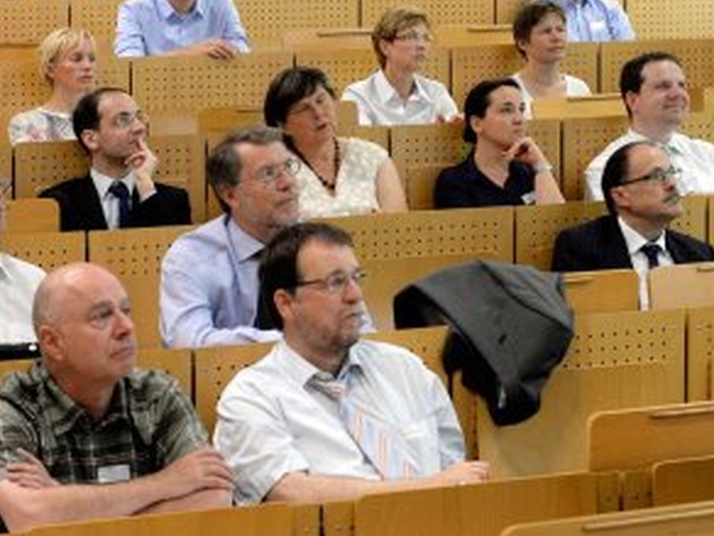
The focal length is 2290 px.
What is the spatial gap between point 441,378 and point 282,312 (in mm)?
434

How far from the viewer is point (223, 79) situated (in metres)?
7.41

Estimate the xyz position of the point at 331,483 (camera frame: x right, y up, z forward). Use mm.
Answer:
(-46, -384, 4096)

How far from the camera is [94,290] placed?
4.03m

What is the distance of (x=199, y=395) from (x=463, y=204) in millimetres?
1914

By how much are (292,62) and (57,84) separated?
99cm

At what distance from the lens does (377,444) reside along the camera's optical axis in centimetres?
427

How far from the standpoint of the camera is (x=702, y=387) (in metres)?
4.83

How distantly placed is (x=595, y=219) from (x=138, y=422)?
1.95 meters

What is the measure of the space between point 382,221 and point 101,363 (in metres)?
1.69

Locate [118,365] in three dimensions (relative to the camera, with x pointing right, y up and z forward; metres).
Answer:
(-0.42, -0.17, 4.04)

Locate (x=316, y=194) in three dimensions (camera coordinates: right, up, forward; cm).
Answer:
(-11, 19, 608)

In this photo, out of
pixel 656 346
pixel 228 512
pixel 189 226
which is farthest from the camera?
pixel 189 226

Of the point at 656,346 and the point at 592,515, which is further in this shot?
the point at 656,346

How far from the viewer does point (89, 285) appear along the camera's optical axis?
4.03 metres

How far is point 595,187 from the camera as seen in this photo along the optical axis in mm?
6307

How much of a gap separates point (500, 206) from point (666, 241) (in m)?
0.51

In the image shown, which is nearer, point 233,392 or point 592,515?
point 592,515

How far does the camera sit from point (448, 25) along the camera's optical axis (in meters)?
8.20

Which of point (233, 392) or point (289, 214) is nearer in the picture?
point (233, 392)

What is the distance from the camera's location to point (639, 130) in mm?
6527

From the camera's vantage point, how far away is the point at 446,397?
4429mm

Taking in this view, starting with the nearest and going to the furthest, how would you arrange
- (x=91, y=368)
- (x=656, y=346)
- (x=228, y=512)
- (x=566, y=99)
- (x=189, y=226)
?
(x=228, y=512) → (x=91, y=368) → (x=656, y=346) → (x=189, y=226) → (x=566, y=99)
